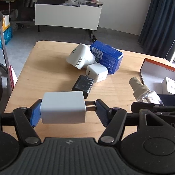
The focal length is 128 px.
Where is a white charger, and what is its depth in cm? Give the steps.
Position in the image: (63, 107)
Opposite edges: (40, 108), (85, 107)
Size in pixels = √((85 − 40)² + (108 − 107)²) = 45 px
Physical size ≈ 4.7 cm
Depth = focal length × physical size / size in pixels = 128 × 4.7 / 45 = 13.4 cm
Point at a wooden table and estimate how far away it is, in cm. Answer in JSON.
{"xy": [45, 72], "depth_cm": 30.2}
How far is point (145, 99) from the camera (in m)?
0.155
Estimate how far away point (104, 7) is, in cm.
138.9
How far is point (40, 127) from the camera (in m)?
0.195
